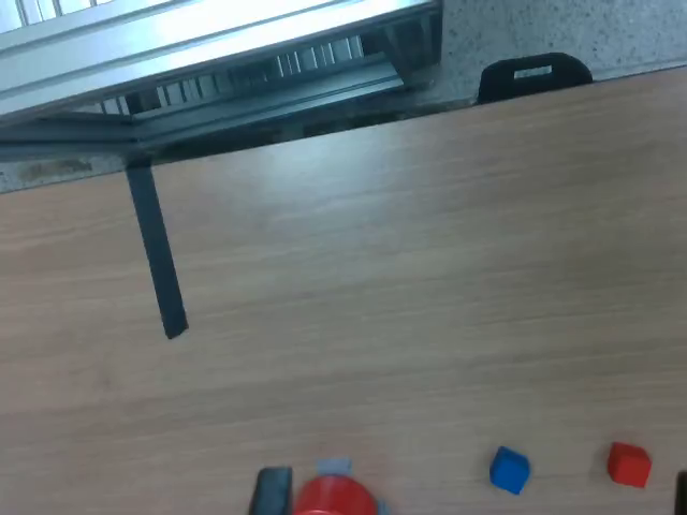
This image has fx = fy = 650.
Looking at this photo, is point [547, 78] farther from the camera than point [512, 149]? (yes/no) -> yes
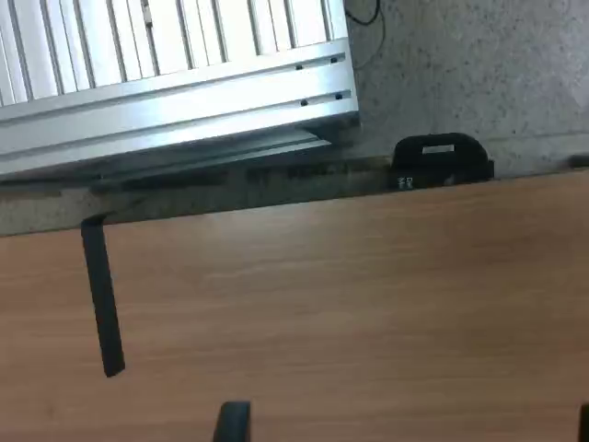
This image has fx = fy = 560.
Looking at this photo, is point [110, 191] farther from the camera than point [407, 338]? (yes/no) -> yes
